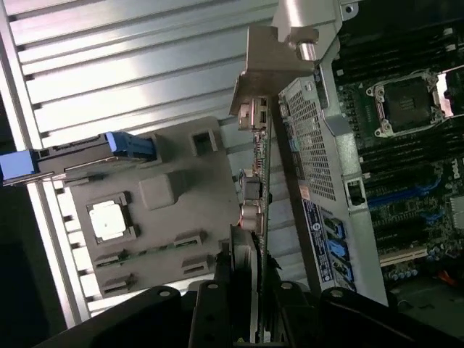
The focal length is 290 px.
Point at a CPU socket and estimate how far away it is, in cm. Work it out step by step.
Position in the image: (408, 99)
Opposite edges: (377, 110), (439, 97)
Span in pixels = √((439 − 377)² + (110 − 97)²) = 63 px
Real span ≈ 8.2 cm
Distance from the camera = focal length × real span ÷ span in pixels = 290 × 8.2 ÷ 63 = 37.7 cm
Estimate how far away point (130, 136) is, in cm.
27.4
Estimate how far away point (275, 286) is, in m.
0.109
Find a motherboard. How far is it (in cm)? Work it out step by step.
Position in the image: (400, 83)
Opposite edges: (396, 36), (421, 271)
Span in pixels = √((421 − 396)² + (271 − 36)²) = 236 px
Real span ≈ 31.8 cm
Distance from the camera = focal length × real span ÷ span in pixels = 290 × 31.8 ÷ 236 = 39.1 cm
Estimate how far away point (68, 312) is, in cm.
40.7
